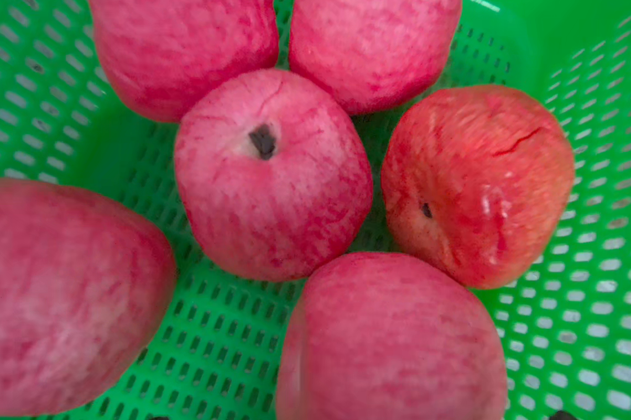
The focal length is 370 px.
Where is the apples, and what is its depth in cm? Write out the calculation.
Location: (273, 177)
Edges: (184, 206), (362, 144)
Apparent size = √((362 − 184)² + (206 − 144)²) = 188 px
True size ≈ 6.7 cm
Distance from the camera = focal length × true size / apparent size = 370 × 6.7 / 188 = 13.2 cm
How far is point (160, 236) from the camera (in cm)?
15.5
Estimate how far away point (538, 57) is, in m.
0.208
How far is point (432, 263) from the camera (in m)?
0.144
